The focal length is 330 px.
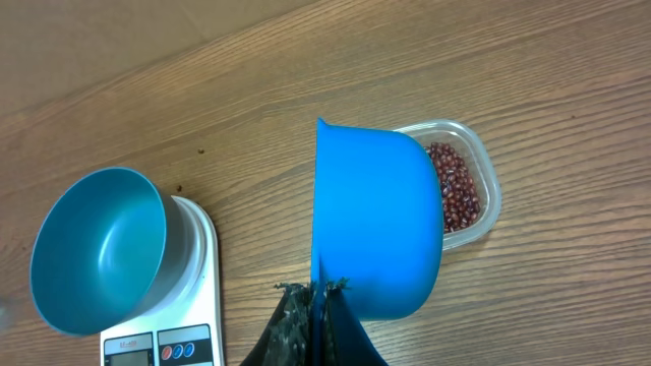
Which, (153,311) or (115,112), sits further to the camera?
(115,112)

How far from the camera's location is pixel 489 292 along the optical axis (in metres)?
0.316

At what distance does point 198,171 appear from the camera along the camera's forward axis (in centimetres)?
45.0

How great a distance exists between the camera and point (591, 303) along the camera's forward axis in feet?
0.962

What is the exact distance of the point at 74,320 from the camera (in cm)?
32.5

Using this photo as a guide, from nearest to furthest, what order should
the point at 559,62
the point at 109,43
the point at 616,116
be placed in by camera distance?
the point at 616,116 < the point at 559,62 < the point at 109,43

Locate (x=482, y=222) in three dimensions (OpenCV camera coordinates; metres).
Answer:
(0.132, 0.034, 0.272)

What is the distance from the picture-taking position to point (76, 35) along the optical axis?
18.78 inches

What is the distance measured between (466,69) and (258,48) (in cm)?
29.2

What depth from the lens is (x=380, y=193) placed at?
0.095m

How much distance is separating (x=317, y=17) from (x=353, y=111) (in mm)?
170

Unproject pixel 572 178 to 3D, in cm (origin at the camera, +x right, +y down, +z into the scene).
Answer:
(25.0, -0.3, 32.9)

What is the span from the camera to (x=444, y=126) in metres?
0.306

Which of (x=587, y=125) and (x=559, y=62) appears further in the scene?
(x=559, y=62)

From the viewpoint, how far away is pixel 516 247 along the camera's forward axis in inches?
12.69

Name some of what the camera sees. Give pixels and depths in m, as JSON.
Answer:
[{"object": "blue scoop", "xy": [376, 224], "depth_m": 0.092}, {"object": "blue bowl", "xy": [97, 249], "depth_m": 0.390}]

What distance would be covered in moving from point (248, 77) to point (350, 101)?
0.161m

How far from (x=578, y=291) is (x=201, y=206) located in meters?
0.418
